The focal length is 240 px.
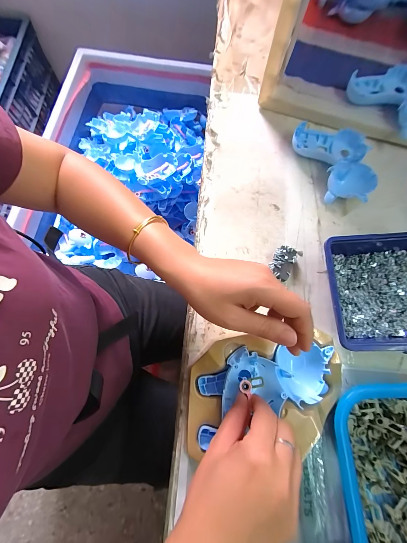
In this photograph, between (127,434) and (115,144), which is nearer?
(127,434)

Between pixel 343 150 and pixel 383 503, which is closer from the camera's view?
pixel 383 503

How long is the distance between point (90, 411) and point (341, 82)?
2.154ft

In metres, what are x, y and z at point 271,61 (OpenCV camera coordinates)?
(0.106, -0.329, 0.371)

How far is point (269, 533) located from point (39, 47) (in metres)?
1.643

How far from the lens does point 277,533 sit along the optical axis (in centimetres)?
16.6

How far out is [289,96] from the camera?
41.9cm

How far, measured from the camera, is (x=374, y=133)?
0.408 meters

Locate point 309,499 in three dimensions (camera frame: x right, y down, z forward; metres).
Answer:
(0.123, 0.265, 0.275)

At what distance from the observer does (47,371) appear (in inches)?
7.67

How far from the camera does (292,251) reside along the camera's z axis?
0.348 meters

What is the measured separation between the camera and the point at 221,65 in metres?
0.466

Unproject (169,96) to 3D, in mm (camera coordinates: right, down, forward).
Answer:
(-141, -733, 990)

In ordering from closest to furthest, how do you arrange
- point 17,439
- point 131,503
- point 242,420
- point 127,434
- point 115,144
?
point 17,439
point 242,420
point 127,434
point 115,144
point 131,503

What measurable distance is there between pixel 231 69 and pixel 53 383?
0.585m

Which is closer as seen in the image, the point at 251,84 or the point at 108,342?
the point at 108,342

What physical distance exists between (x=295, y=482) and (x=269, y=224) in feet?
1.009

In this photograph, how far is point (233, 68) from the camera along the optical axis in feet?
1.518

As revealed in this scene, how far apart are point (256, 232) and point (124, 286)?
0.930 ft

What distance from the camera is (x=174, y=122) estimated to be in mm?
986

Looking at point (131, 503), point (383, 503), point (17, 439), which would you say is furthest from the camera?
point (131, 503)

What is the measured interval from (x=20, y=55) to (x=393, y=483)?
1.597m

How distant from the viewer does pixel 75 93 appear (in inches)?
36.16
